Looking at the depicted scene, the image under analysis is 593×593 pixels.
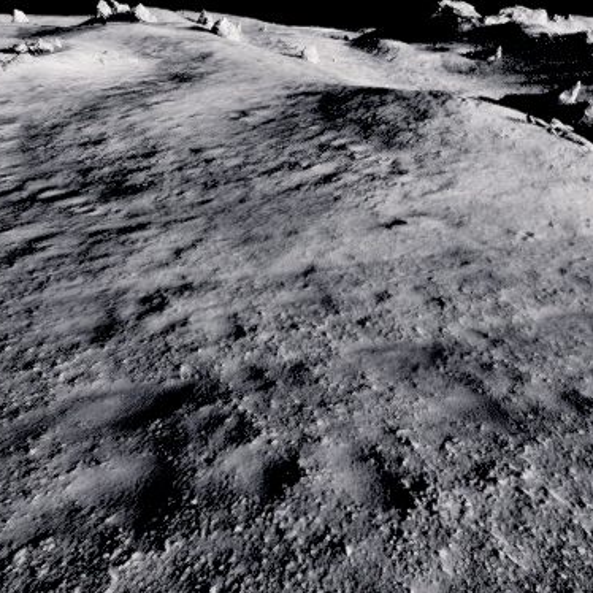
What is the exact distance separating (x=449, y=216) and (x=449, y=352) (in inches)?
340

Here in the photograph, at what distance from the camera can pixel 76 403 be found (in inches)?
237

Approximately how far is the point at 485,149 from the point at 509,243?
10897 mm

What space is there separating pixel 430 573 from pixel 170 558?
194 centimetres

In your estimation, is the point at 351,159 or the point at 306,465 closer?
the point at 306,465

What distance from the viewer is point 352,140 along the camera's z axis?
24024 mm

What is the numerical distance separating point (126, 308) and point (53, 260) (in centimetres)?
333

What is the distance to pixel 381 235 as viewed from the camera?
45.3ft

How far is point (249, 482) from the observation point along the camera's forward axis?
4.74 m

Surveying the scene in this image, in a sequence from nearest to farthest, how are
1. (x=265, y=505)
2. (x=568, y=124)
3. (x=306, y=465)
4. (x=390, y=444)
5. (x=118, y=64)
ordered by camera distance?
(x=265, y=505) < (x=306, y=465) < (x=390, y=444) < (x=568, y=124) < (x=118, y=64)

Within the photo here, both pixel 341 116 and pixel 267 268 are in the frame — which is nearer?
pixel 267 268

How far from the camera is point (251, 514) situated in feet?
14.2

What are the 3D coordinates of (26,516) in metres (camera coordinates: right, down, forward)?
(-2.25, 1.82, 4.06)

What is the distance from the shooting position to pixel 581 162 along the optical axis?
22.8m

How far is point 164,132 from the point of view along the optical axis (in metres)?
25.5

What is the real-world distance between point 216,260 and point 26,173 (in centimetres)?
1174

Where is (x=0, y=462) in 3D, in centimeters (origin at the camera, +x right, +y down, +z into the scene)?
(-287, 161, 473)

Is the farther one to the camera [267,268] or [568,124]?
[568,124]

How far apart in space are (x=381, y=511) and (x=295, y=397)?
2.19m

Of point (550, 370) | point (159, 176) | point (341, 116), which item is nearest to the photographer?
point (550, 370)

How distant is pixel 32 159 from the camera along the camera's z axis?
20.5 metres

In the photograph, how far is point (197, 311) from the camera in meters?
8.89

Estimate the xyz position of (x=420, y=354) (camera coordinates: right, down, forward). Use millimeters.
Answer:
(1883, 881, 7972)
